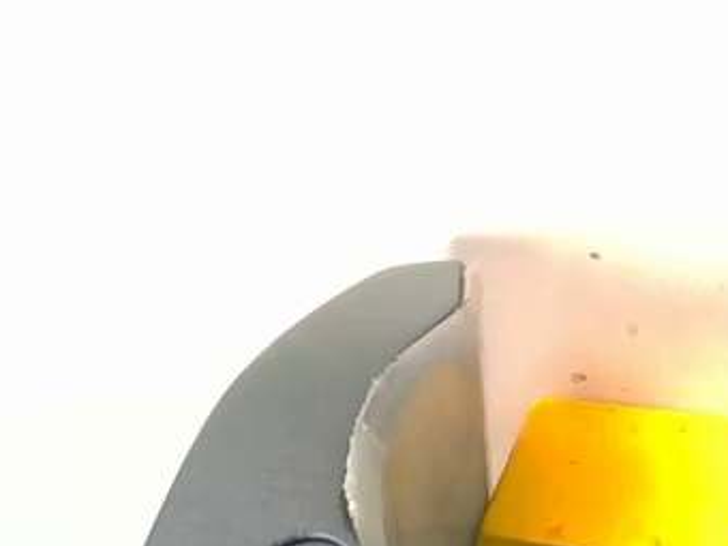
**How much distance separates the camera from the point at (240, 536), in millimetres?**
75 mm.

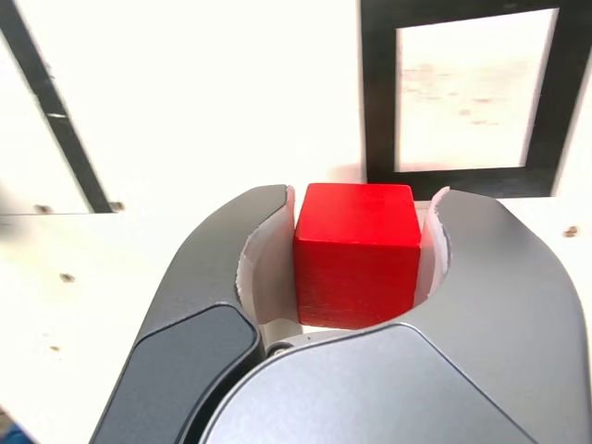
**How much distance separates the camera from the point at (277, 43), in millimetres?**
173 mm.

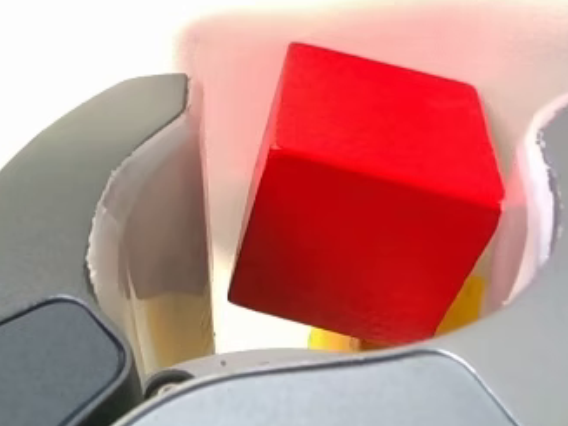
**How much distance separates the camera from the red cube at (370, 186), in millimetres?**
104 mm.

